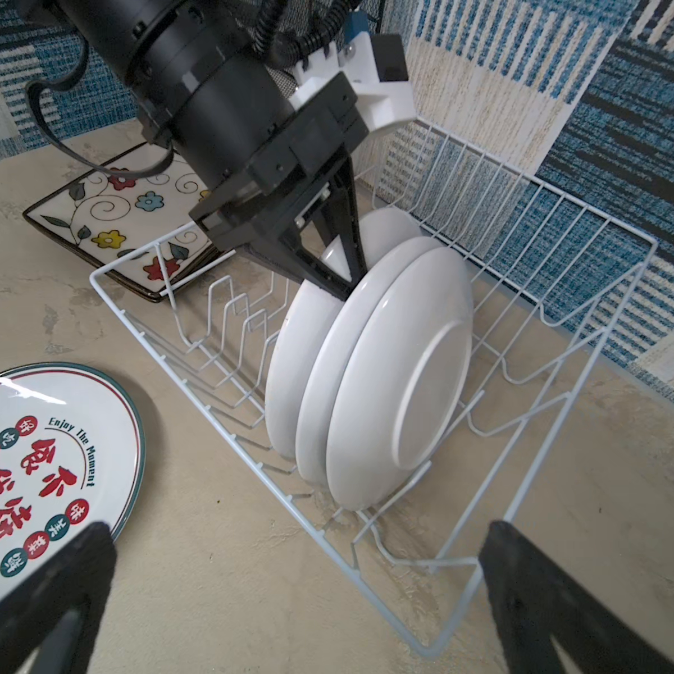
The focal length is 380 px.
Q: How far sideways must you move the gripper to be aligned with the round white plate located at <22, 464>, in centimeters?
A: Measured left/right from the fingertips, the round white plate located at <22, 464> sits 24.4 cm to the left.
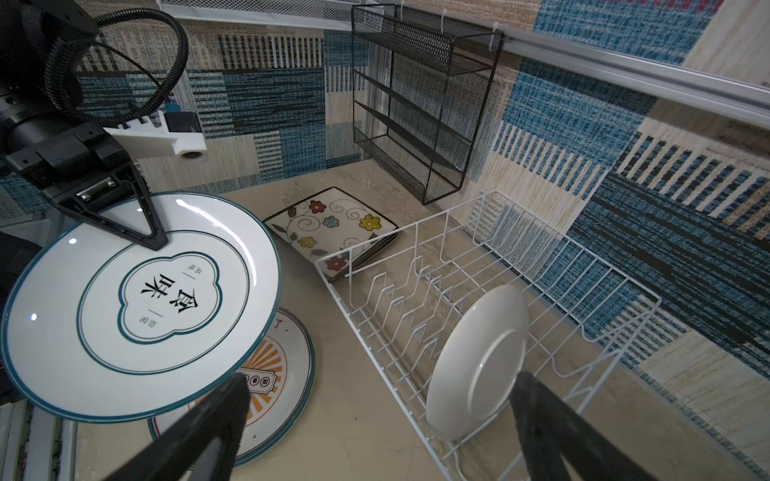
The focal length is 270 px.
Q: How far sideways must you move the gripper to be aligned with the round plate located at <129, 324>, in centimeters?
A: Measured left/right from the fingertips, the round plate located at <129, 324> sits 22.6 cm to the left.
